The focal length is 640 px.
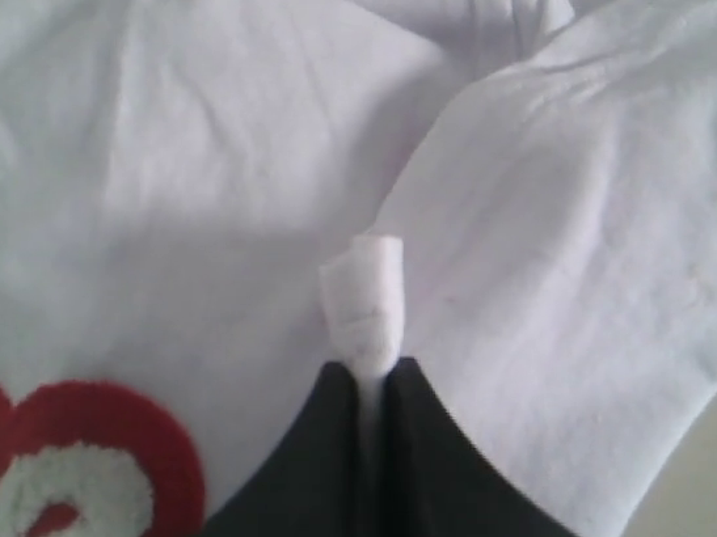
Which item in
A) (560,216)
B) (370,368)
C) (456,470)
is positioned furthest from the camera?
(560,216)

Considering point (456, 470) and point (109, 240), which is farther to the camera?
point (109, 240)

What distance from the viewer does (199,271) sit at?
15.6 cm

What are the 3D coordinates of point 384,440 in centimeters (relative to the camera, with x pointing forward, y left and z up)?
(10.1, -0.4, -2.7)

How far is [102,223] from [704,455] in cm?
15.0

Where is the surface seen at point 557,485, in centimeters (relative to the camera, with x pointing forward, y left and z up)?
(14.3, -4.3, -4.7)

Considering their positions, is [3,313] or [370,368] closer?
[370,368]

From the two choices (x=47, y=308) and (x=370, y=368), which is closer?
(x=370, y=368)

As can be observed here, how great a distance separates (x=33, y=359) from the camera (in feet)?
0.489

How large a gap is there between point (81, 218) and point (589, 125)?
0.408 feet

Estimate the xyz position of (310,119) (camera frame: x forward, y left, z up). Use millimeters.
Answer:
(160, 12, 37)

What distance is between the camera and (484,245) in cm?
15.2

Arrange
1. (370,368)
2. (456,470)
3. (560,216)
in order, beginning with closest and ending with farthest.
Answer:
(456,470), (370,368), (560,216)

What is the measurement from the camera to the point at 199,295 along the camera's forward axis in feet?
0.510

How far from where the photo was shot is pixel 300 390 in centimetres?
15.2

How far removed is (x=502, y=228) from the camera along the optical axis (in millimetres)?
152

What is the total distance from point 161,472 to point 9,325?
0.049 metres

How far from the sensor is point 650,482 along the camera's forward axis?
0.146 m

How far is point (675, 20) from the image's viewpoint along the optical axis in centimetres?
17.0

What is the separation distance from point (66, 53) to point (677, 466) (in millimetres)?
173

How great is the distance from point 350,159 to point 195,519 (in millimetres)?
90

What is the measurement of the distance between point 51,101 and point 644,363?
0.153m

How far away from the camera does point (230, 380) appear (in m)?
0.152
